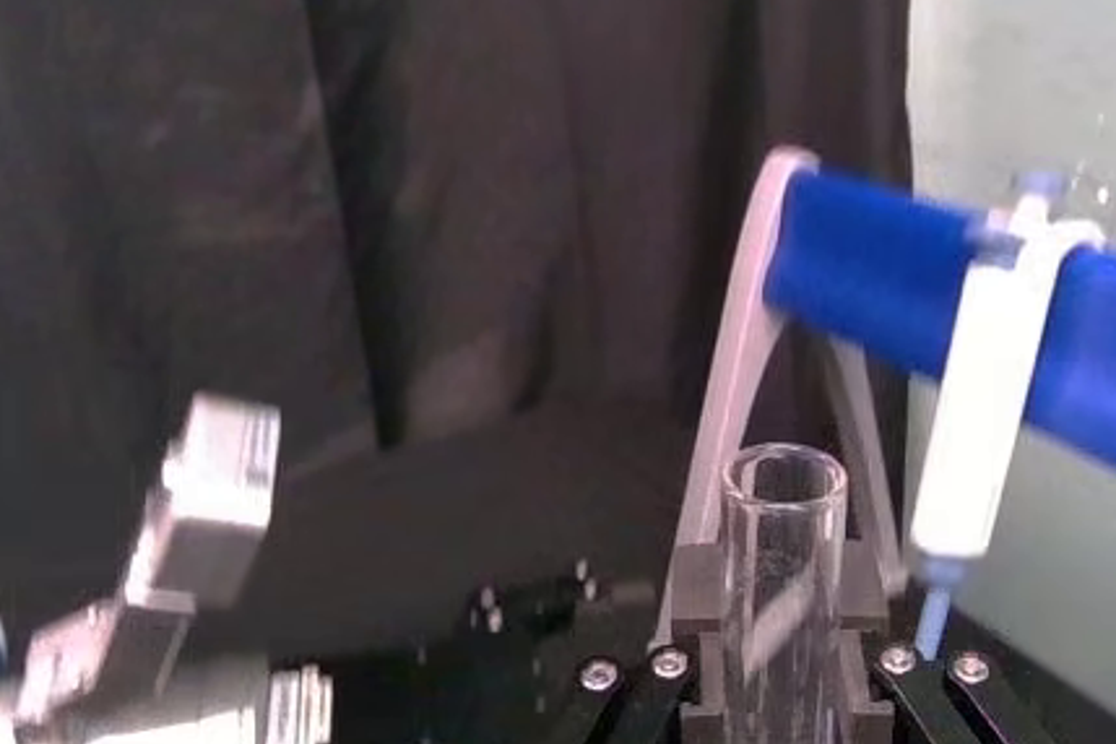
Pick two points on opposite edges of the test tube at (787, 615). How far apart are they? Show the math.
Real size ≈ 1.6 cm
Edge pixels: (724, 615), (836, 615)
Size in the image = 836 - 724 = 112 px
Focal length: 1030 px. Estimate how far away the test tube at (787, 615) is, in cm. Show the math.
Depth = focal length * real size / size in the image = 1030 * 1.6 / 112 = 14.7 cm
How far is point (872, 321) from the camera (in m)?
0.45
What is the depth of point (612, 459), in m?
0.80
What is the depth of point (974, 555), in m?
0.37
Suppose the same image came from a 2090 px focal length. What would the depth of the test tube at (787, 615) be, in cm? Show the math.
Depth = focal length * real size / size in the image = 2090 * 1.6 / 112 = 29.9 cm
